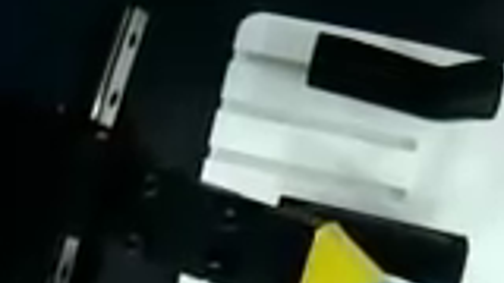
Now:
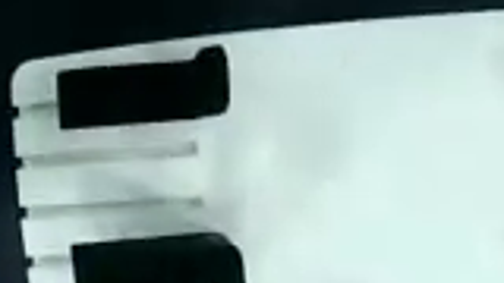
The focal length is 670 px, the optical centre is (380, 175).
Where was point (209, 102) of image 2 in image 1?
[464, 108]
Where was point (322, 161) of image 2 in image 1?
out of view
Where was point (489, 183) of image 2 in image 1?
out of view
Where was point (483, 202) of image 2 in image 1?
out of view
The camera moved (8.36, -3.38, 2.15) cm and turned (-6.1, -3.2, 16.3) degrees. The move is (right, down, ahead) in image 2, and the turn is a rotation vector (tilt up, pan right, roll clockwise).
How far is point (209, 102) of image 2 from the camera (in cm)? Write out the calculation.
In image 1: (464, 108)
Lens distortion: small
With the camera's turn undone = (464, 108) rotated by (6.1, 3.2, -16.3) degrees = (471, 8)
Shift in x = 471 - 209 = 262 px
Pixels from centre = 471 - 380 = 91 px
Depth = (focal length * move right - pixels from centre * move ahead) / shift = (670 * 8.36 - 91 * 2.15) / 262 = (5601.2 - 195.65) / 262 = 5405.55 / 262 = 20.6 cm
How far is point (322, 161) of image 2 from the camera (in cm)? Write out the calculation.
In image 1: out of view, so can't triangulate
Depth by eye ~ 22.8 cm
